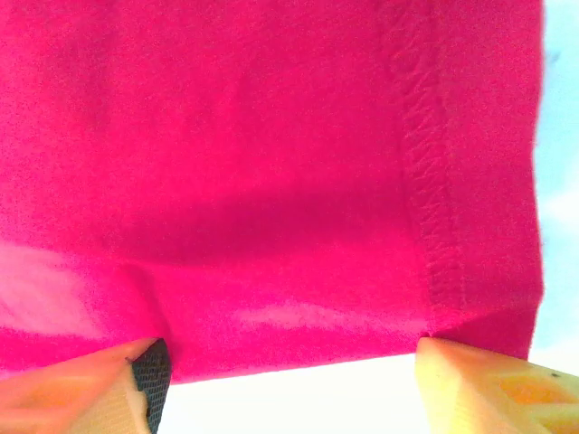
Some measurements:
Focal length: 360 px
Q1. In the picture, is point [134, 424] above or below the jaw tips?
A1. Below

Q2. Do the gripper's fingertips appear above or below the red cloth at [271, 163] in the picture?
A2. Below

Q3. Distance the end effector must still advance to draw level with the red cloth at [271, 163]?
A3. 1 cm

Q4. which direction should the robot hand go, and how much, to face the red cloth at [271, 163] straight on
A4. Left by 0 cm, then up by 5 cm

